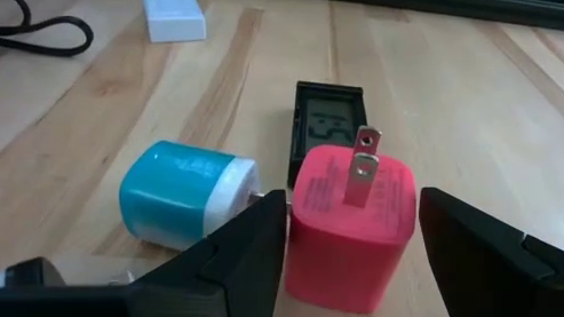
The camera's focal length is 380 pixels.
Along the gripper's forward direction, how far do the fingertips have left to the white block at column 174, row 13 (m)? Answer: 0.156 meters
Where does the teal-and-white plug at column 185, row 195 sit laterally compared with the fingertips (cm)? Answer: Left: 5.2 centimeters
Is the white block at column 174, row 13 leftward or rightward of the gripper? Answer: Left
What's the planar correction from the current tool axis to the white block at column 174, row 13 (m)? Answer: Left: 0.109 meters, up: 0.052 meters
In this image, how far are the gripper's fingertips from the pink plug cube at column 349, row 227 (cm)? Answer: 1.5 centimeters
